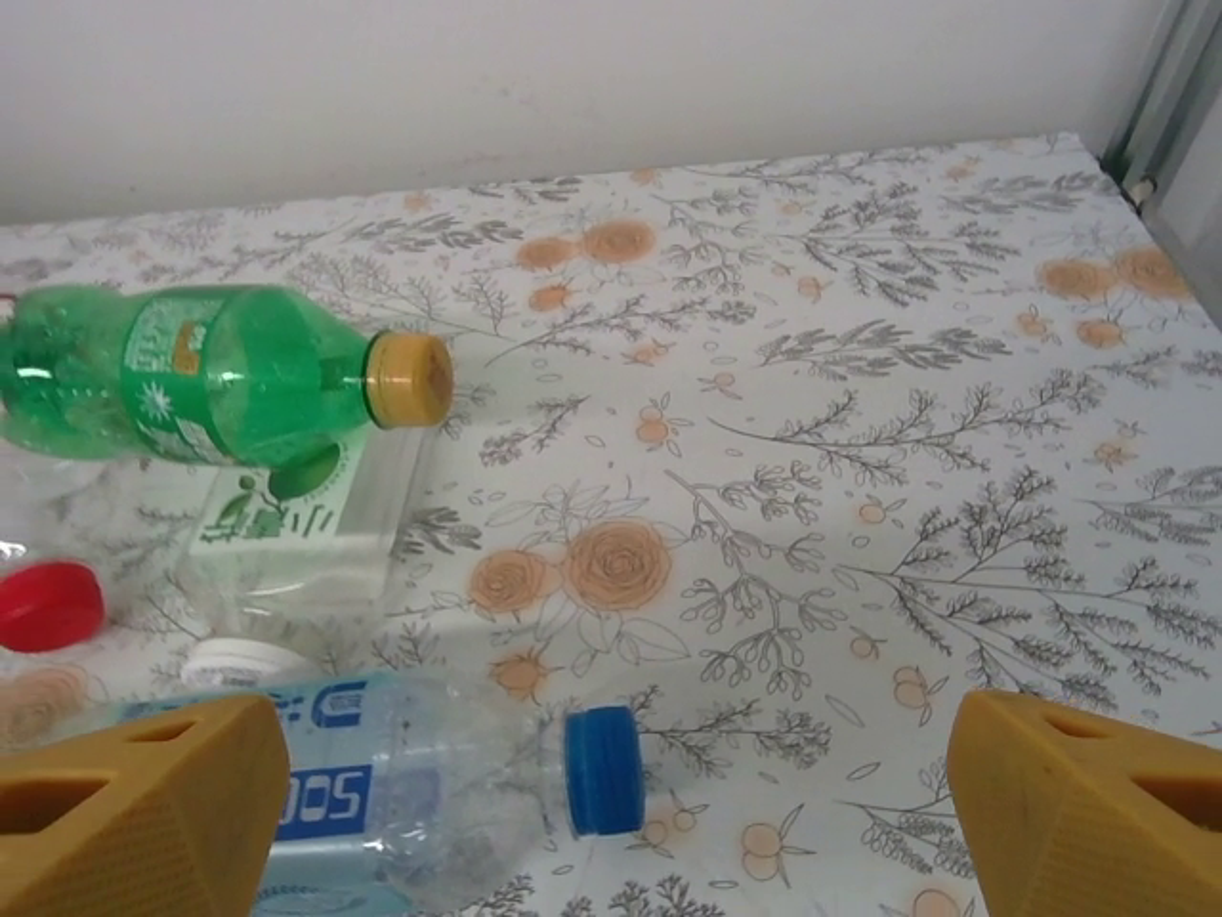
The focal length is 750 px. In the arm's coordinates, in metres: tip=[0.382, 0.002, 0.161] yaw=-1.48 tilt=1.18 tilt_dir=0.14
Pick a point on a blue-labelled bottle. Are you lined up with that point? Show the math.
Blue-labelled bottle: pixel (426, 784)
Going straight down, the gripper lands: below the picture
Gap right in the picture ≈ -0.058 m
Gap up in the picture ≈ 0.024 m
Picture right, in the arm's axes = (cos(yaw), sin(yaw)) = (cos(-1.48), sin(-1.48)) = (0.091, -0.996)
Picture up, in the arm's axes = (-sin(yaw), cos(yaw)) = (0.996, 0.091)
Move = gap right · picture right + gap up · picture up = -0.058 · (0.091, -0.996) + 0.024 · (0.996, 0.091) = (0.019, 0.060) m
New position = tip + move = (0.382, 0.002) + (0.019, 0.060) = (0.401, 0.062) m
Distance to move = √(0.019² + 0.060²) = 0.063 m
Lined up (within 0.02 m)? 0.063 ≥ 0.02, so no
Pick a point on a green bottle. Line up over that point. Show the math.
Green bottle: pixel (252, 377)
Going straight down, the gripper lands: below the picture
Gap right in the picture ≈ -0.118 m
Gap up in the picture ≈ 0.134 m
Picture right, in the arm's axes = (cos(yaw), sin(yaw)) = (cos(-1.48), sin(-1.48)) = (0.091, -0.996)
Picture up, in the arm's axes = (-sin(yaw), cos(yaw)) = (0.996, 0.091)
Move = gap right · picture right + gap up · picture up = -0.118 · (0.091, -0.996) + 0.134 · (0.996, 0.091) = (0.123, 0.130) m
New position = tip + move = (0.382, 0.002) + (0.123, 0.130) = (0.505, 0.132) m
Distance to move = √(0.123² + 0.130²) = 0.179 m
Lined up to begin with (within 0.02 m)? 0.179 ≥ 0.02, so no
